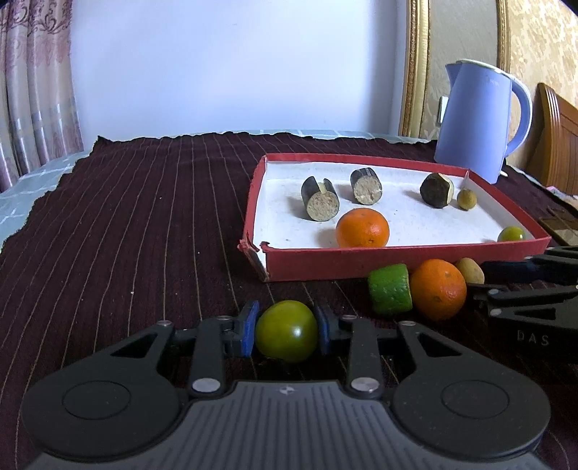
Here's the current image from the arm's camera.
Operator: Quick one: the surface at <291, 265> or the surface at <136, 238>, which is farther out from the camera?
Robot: I'd go with the surface at <136, 238>.
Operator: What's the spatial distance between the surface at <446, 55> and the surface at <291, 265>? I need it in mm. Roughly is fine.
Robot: About 854 mm.
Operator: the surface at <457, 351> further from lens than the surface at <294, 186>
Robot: No
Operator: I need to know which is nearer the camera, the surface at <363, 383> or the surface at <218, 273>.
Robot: It's the surface at <363, 383>.
